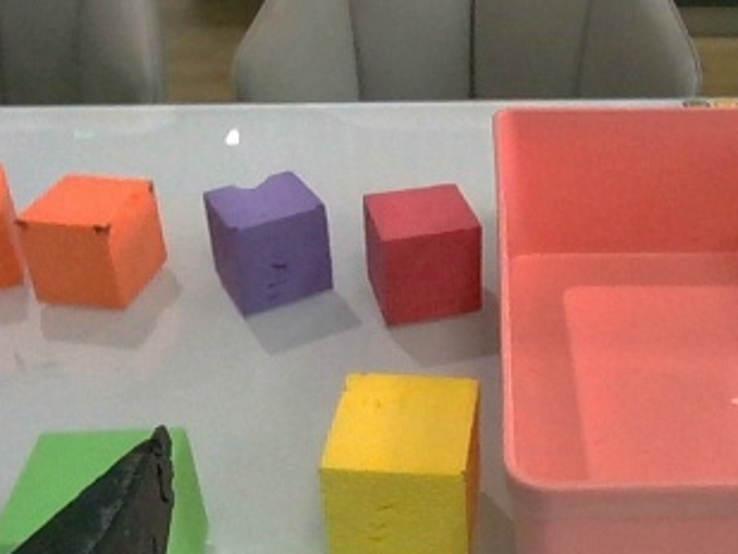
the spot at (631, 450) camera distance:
0.47 m
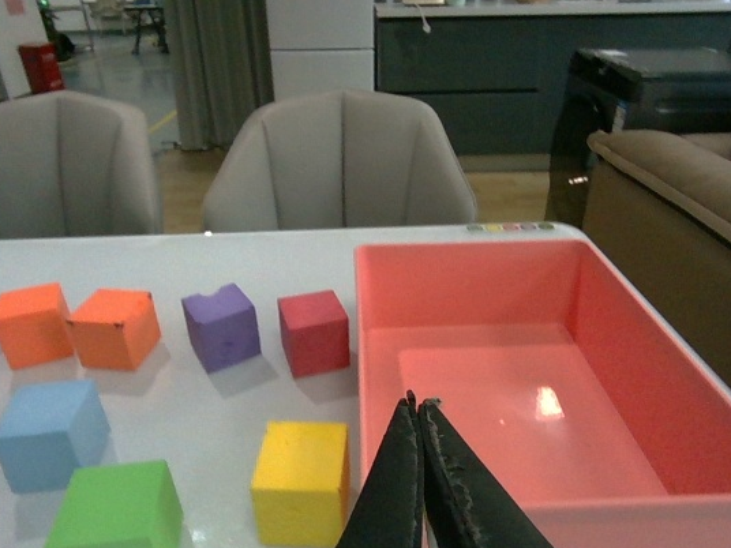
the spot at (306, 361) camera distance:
0.53 m
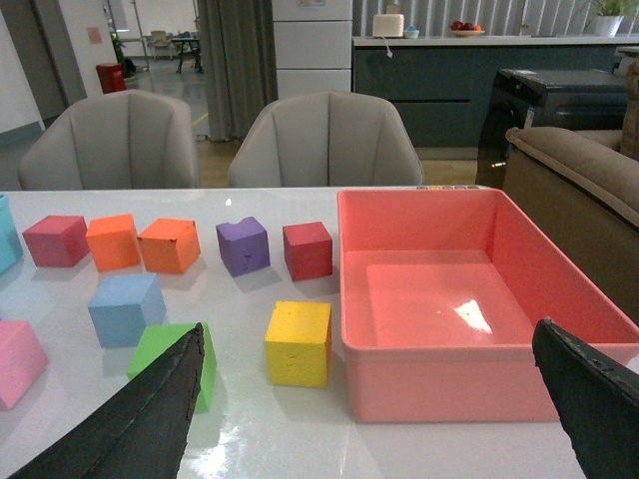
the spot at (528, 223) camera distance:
0.50 m
